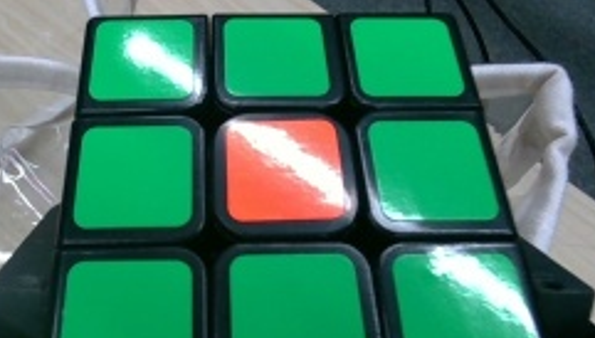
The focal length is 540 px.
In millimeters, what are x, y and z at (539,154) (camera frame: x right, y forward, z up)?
(54, 132, 3)

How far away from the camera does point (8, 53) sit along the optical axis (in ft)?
1.14

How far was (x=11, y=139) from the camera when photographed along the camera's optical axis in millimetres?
316

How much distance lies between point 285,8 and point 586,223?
257 mm

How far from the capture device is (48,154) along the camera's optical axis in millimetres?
317

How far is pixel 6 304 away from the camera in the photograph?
6.6cm

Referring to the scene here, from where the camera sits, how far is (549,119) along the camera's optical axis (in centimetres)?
12.9

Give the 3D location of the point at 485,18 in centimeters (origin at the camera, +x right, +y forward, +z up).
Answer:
(46.0, 144.3, 37.5)

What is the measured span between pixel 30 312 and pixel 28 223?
0.26 metres

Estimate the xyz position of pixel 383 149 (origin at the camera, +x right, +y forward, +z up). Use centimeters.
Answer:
(1.2, 7.8, 0.3)

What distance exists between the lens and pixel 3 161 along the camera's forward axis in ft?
1.01

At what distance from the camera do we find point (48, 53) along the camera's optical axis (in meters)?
0.35

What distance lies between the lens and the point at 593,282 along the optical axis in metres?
0.36

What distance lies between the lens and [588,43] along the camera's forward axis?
4.828 feet
